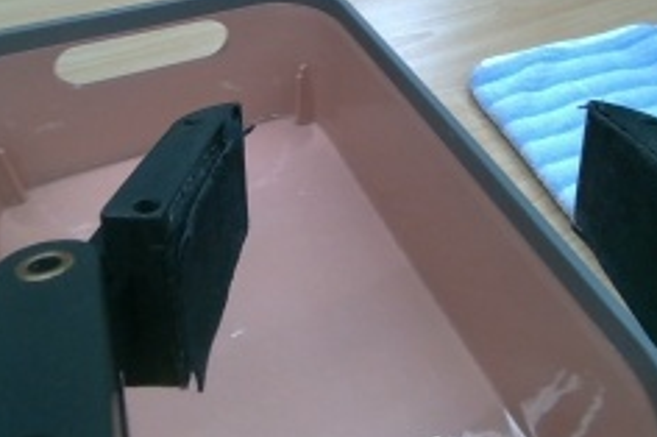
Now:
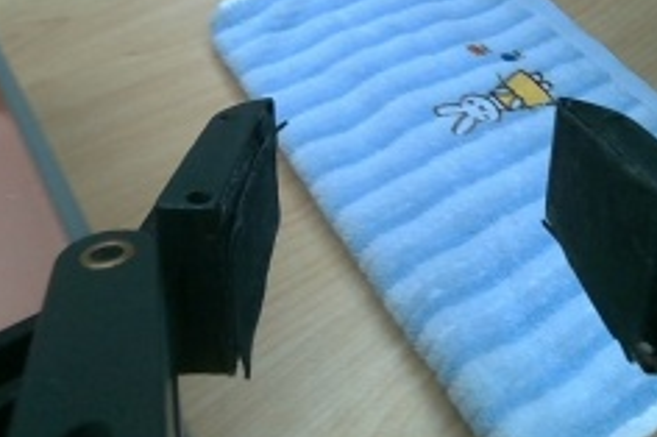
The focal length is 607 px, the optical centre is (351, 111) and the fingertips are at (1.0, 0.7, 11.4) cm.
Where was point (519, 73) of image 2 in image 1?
out of view
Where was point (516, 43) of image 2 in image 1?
out of view
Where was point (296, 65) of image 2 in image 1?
[549, 121]
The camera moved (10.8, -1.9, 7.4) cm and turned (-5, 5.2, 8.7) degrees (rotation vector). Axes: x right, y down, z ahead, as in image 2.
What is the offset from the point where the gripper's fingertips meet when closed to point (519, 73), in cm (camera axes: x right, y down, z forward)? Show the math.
In image 1: out of view, so can't triangulate
Estimated depth: about 28.5 cm
Right of the camera = (x - centre x) * depth / focal length = (519 - 351) * 28.5 / 607 = 7.9 cm
Down from the camera = (y - centre y) * depth / focal length = (73 - 111) * 28.5 / 607 = -1.8 cm
Offset = (right, down, depth) - fingertips = (7.9, -1.8, 28.5) - (1.0, 0.7, 11.4) = (6.9, -2.5, 17.1) cm
Between the fingers? no
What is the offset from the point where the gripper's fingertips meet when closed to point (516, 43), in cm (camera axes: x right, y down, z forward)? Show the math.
In image 1: out of view, so can't triangulate
Estimated depth: about 30.3 cm
Right of the camera = (x - centre x) * depth / focal length = (516 - 351) * 30.3 / 607 = 8.2 cm
Down from the camera = (y - centre y) * depth / focal length = (43 - 111) * 30.3 / 607 = -3.4 cm
Offset = (right, down, depth) - fingertips = (8.2, -3.4, 30.3) - (1.0, 0.7, 11.4) = (7.2, -4.1, 18.9) cm
Between the fingers? no
